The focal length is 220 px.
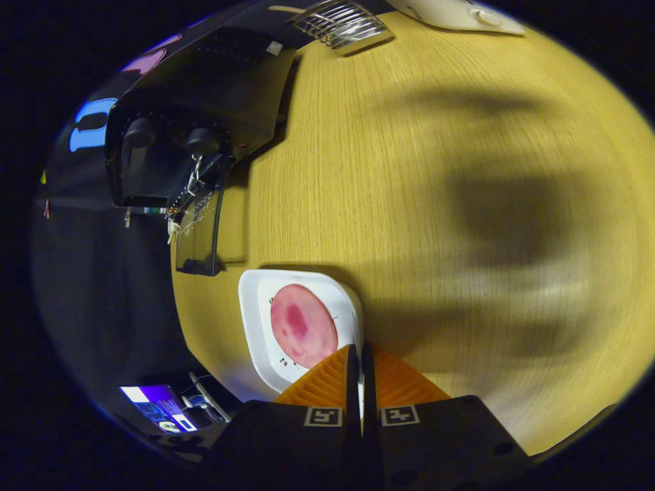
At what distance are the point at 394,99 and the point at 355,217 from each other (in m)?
0.11

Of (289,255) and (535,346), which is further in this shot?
(289,255)

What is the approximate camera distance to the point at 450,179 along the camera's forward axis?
0.11m

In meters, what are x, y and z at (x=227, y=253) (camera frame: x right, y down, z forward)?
(-0.140, 0.011, 0.288)

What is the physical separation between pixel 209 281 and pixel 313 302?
0.897 feet

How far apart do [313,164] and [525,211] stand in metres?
0.16

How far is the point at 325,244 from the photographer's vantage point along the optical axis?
17.4 centimetres

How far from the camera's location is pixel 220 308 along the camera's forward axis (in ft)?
1.05

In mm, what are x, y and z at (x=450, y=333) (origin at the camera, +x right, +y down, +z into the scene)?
(74, 63, 112)

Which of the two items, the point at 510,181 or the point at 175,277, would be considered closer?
the point at 510,181

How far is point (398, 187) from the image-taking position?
0.13m

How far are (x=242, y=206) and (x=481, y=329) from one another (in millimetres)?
269

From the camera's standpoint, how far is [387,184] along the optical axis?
13.7cm

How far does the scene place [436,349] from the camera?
11.7 centimetres

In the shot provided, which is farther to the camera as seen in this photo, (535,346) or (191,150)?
(191,150)

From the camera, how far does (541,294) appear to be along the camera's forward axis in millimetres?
76

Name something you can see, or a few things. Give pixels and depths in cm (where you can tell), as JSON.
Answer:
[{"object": "white square plate", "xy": [256, 322], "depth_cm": 21.9}, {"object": "lit screen", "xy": [157, 409]}, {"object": "wooden table", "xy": [481, 205], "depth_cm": 10.1}, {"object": "wire rack", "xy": [339, 21]}, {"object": "black toaster oven", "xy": [217, 87]}]

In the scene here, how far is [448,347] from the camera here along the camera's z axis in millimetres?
112
